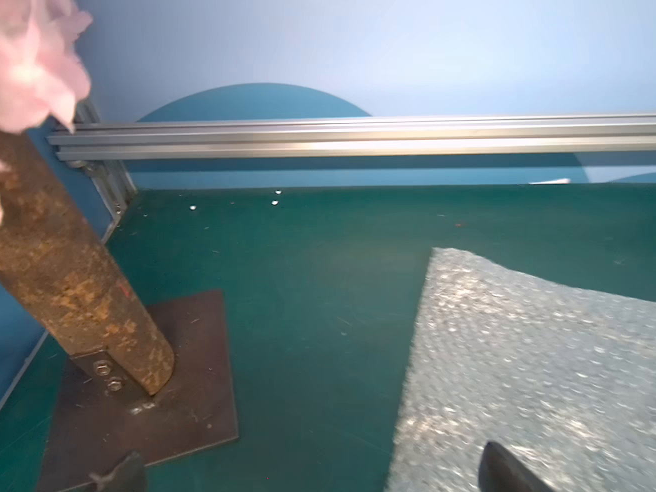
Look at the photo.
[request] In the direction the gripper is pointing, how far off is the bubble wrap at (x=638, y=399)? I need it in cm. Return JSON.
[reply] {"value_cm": 10.5}
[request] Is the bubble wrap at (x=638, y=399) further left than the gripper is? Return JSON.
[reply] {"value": false}
